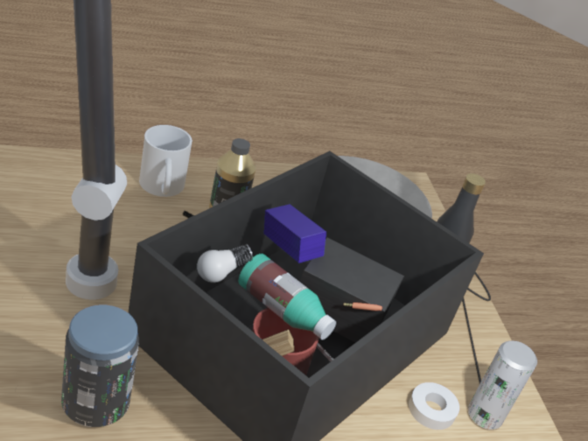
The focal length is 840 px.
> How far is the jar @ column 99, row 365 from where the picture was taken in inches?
about 38.6 inches
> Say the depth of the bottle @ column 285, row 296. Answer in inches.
about 44.4 inches
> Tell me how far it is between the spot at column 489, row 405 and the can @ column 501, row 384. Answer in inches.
about 1.8 inches
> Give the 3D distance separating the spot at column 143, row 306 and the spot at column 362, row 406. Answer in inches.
about 13.1 inches
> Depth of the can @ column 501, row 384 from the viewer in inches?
about 44.7 inches
